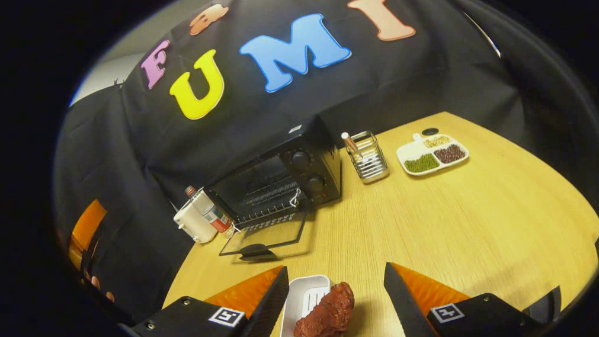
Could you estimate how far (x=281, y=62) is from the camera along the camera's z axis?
1.990ft

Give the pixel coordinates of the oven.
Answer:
(278, 179)

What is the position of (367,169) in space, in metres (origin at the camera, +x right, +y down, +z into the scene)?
(0.152, 0.001, 0.410)

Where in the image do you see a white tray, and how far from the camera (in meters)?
(304,308), 0.205 meters

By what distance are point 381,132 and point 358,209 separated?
1.369ft

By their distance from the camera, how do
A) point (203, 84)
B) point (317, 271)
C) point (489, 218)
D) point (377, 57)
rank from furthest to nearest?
point (203, 84) → point (377, 57) → point (317, 271) → point (489, 218)

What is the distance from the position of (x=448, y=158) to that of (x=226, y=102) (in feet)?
2.600

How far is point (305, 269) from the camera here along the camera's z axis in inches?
11.40

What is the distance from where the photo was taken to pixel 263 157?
398 mm

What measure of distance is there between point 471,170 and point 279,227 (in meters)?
0.433

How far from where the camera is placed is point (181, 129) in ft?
2.630

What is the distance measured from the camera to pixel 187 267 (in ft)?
1.824

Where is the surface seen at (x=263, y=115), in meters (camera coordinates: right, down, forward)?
(-0.144, -0.234, 0.717)

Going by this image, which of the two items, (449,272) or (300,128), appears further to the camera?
(300,128)

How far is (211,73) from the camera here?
26.12 inches

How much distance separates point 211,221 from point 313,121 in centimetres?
44.6

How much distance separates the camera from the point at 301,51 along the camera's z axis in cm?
57.1

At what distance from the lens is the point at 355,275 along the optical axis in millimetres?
225

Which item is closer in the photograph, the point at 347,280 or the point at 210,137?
the point at 347,280
